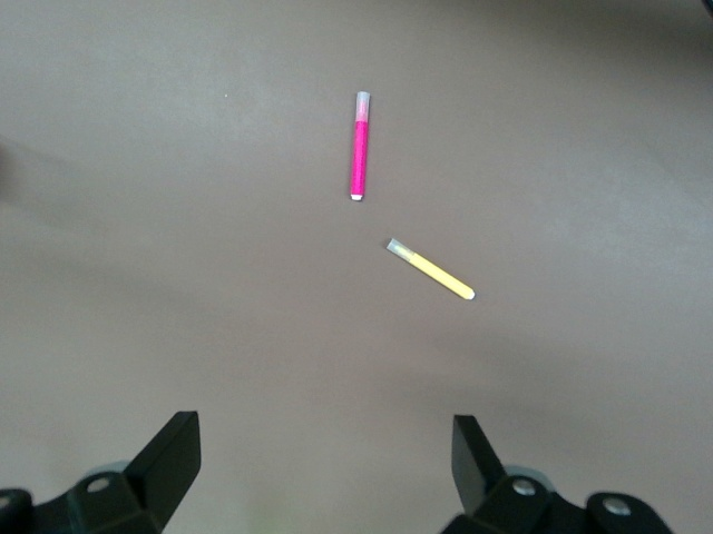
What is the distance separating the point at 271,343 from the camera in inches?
23.68

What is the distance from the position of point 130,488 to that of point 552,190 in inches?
22.18

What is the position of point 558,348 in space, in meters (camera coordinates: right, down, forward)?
(0.273, 0.110, 0.588)

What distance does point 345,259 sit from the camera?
57.9 centimetres

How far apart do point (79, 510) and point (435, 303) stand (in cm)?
51.4

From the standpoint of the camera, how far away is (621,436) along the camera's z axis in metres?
0.605

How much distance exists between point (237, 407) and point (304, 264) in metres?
0.233

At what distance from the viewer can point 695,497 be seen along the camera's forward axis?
2.019 feet

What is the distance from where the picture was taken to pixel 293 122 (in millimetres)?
552

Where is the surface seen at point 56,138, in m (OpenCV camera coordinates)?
(-0.402, -0.173, 0.567)

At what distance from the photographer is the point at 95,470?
0.644 m

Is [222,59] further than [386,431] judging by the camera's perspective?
No

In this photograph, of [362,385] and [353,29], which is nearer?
[353,29]

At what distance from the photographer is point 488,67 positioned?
21.00 inches

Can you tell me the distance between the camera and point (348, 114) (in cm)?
54.8

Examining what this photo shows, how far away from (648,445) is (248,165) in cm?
67.8
